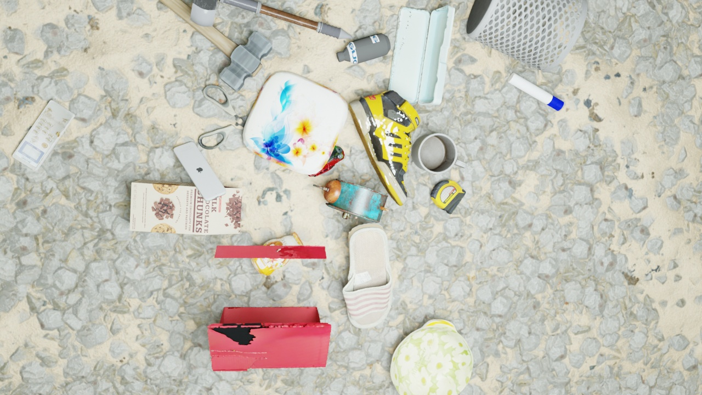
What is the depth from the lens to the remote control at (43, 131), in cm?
98.6
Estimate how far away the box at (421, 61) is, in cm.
104.3
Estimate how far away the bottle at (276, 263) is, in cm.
105.5
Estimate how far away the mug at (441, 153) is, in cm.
107.5
